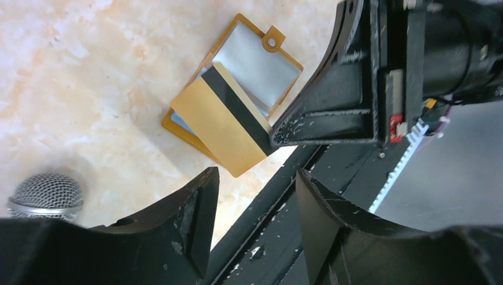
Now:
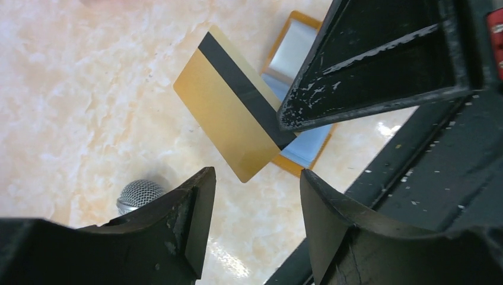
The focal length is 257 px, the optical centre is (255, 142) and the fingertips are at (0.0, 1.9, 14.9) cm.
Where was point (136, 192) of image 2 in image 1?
[47, 189]
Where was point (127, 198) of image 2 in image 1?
[33, 197]
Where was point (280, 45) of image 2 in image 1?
[226, 43]
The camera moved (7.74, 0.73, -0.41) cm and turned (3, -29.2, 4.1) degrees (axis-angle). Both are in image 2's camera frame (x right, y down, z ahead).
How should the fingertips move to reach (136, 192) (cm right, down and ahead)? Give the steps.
Match in image 1: (47, 189)
Lens distortion: small
Without the rotation = (47, 189) rotated by (-3, 29.2, -4.1) degrees = (213, 200)
Disparity in x = 213 − 136 = 77 px
Pixels from centre = 213 − 255 = -42 px
Depth = (focal length × move right − pixels from centre × move ahead) / disparity = (257 × 7.74 − (-42) × (-0.41)) / 77 = (1989.18 − 17.22) / 77 = 1971.96 / 77 = 25.6 cm
Right of the camera = (x − centre x) × depth / focal length = (136 − 255) × 25.6 / 257 = -11.9 cm
Down from the camera = (y − centre y) × depth / focal length = (192 − 142) × 25.6 / 257 = 5.0 cm
Offset = (right, down, depth) − fingertips = (-11.9, 5.0, 25.6) − (0.0, 1.9, 14.9) = (-11.9, 3.1, 10.7) cm
If I closed now, would that point be between the fingertips? no
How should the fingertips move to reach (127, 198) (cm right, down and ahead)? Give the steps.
Match in image 1: (33, 197)
Lens distortion: small
Without the rotation = (33, 197) rotated by (-3, 29.2, -4.1) degrees = (204, 206)
Disparity in x = 204 − 127 = 77 px
Pixels from centre = 204 − 255 = -51 px
Depth = (focal length × move right − pixels from centre × move ahead) / disparity = (257 × 7.74 − (-51) × (-0.41)) / 77 = (1989.18 − 20.91) / 77 = 1968.27 / 77 = 25.6 cm
Right of the camera = (x − centre x) × depth / focal length = (127 − 255) × 25.6 / 257 = -12.8 cm
Down from the camera = (y − centre y) × depth / focal length = (198 − 142) × 25.6 / 257 = 5.6 cm
Offset = (right, down, depth) − fingertips = (-12.8, 5.6, 25.6) − (0.0, 1.9, 14.9) = (-12.8, 3.7, 10.7) cm
If I closed now, would that point be between the fingertips? no
